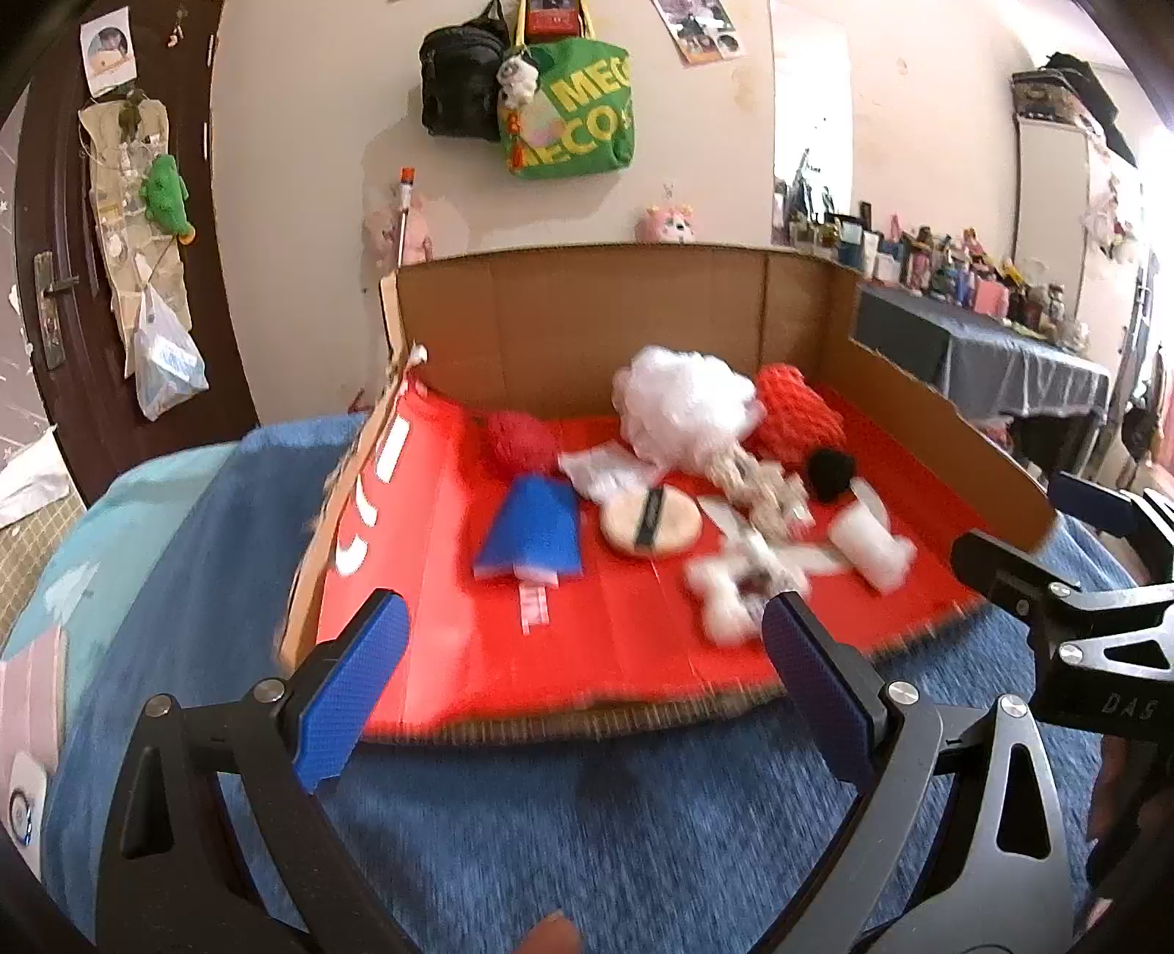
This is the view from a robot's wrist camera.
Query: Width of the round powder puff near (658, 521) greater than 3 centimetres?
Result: yep
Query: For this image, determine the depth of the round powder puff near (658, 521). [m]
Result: 0.235 metres
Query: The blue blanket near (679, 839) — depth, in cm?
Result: 11.5 centimetres
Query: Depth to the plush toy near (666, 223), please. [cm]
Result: 105.9 centimetres
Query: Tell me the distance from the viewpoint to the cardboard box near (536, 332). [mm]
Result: 319 millimetres
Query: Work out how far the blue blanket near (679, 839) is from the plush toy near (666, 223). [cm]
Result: 123.6 centimetres
